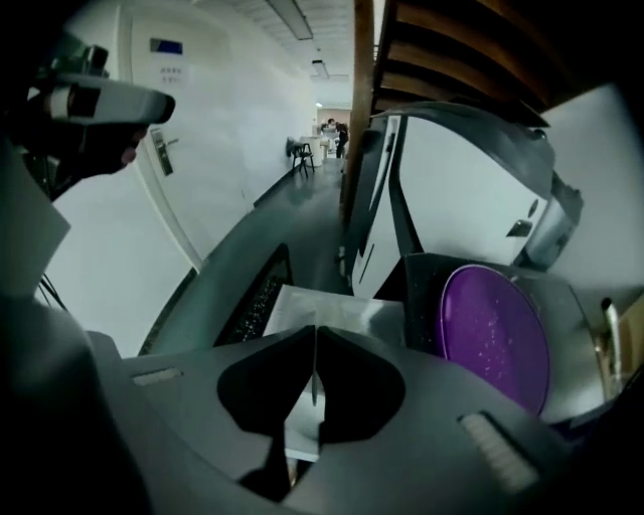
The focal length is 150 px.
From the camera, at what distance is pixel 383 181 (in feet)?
1.461

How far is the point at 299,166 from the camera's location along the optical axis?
10.257ft

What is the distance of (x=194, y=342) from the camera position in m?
0.723

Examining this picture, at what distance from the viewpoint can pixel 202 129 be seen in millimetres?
890

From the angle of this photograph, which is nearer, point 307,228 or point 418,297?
point 418,297

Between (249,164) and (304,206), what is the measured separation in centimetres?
89.0

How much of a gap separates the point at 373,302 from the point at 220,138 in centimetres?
181.4

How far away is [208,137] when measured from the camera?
38.75 inches

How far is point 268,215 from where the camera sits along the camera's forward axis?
69.18 inches

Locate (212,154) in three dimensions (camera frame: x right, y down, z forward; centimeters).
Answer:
(-97.8, -90.7, 109.5)

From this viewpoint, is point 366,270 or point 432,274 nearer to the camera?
point 432,274

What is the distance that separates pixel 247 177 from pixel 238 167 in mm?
188

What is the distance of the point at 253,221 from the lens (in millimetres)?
1670

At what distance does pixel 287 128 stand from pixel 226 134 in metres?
1.694

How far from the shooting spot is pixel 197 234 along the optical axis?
112.3 centimetres

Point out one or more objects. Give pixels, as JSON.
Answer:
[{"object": "tray", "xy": [337, 308]}, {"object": "lid", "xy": [492, 338]}]

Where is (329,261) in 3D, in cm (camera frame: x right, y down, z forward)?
(8.7, 6.9, 122.1)

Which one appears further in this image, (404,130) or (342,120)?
(342,120)
